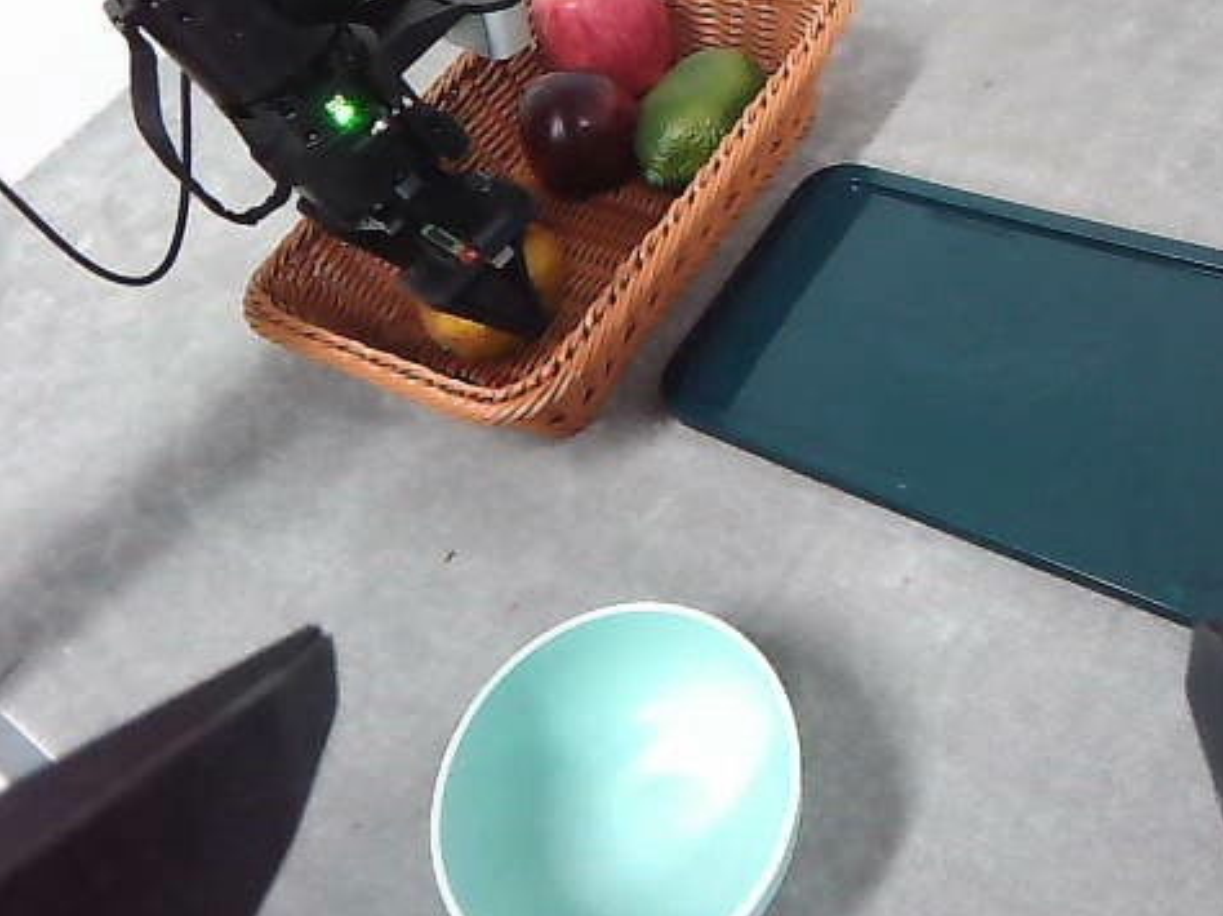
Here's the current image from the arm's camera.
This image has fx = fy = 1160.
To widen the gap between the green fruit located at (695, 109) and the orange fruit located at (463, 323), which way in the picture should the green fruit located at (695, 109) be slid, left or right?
right
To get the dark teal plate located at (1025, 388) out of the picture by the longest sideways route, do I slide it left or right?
left
